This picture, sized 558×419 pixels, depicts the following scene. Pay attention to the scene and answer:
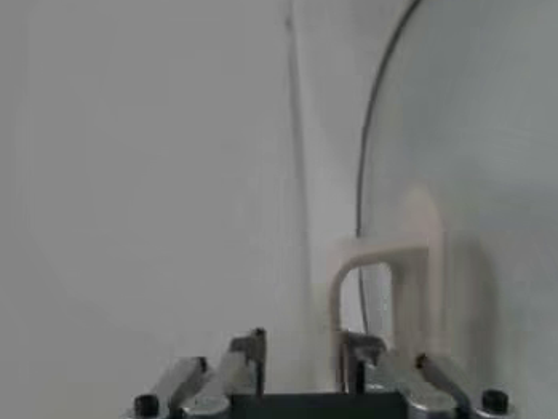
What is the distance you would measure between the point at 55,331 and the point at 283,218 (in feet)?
0.797

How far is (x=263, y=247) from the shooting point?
520 millimetres

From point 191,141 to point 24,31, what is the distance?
0.542ft

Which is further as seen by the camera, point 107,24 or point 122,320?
point 122,320

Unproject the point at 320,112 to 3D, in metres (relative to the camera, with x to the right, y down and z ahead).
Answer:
(0.034, -0.079, 0.432)

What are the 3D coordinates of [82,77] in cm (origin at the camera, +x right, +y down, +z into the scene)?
(-17.1, -11.4, 45.7)

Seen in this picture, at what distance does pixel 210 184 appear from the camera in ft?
1.635

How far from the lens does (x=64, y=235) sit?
478 millimetres

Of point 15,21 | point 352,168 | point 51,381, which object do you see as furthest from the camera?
point 51,381

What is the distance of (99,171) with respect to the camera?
0.474m

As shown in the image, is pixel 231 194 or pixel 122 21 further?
pixel 231 194

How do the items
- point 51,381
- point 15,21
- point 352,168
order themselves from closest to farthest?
point 352,168 < point 15,21 < point 51,381

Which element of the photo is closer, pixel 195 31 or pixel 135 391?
pixel 195 31

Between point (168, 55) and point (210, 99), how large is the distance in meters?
0.053

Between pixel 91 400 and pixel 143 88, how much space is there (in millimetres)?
305

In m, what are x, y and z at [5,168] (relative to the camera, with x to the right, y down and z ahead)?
(-0.239, -0.036, 0.457)

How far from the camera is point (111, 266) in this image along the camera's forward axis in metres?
0.492

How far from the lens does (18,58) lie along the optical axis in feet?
1.456

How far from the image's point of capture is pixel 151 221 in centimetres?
49.2

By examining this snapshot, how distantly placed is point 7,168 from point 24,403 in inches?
8.90

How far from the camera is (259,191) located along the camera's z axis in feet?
1.673

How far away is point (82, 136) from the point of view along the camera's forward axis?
0.466 metres

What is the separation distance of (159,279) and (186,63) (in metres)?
0.203
